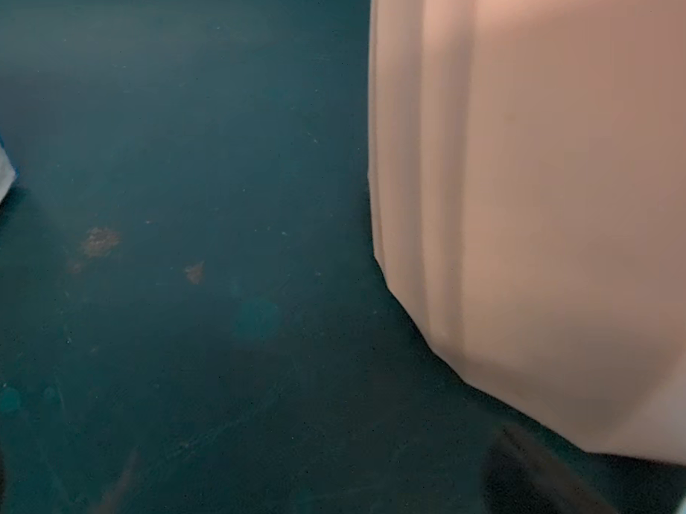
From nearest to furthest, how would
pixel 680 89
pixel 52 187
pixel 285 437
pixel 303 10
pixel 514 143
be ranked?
1. pixel 680 89
2. pixel 514 143
3. pixel 285 437
4. pixel 52 187
5. pixel 303 10

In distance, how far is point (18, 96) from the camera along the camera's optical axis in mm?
220

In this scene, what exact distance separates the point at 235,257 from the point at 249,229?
1.4cm

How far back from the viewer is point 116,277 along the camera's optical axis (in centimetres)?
18.6

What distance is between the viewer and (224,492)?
0.16 m

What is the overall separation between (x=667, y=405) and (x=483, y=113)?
0.278 feet

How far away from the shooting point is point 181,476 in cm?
16.0

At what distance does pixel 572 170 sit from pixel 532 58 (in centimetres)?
2.2

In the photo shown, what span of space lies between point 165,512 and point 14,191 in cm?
13.7

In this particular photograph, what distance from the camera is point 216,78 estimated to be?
249 millimetres

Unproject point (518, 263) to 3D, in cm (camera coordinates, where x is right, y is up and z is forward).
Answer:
(3.7, 0.0, 12.5)

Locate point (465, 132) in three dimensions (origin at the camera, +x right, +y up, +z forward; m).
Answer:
(0.024, 0.024, 0.107)

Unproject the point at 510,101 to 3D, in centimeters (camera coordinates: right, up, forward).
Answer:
(2.9, 2.7, 9.7)

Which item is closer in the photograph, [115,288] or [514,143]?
[514,143]

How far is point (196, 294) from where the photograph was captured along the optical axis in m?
0.19

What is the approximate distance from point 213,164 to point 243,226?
0.04 meters

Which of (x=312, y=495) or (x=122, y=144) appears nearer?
(x=312, y=495)

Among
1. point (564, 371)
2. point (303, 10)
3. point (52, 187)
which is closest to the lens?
point (564, 371)

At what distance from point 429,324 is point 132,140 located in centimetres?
15.1

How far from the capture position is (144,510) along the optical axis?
15.3 centimetres

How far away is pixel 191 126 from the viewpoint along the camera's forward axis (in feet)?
0.75

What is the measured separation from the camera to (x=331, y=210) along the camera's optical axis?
0.22 metres

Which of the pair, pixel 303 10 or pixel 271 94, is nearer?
pixel 271 94
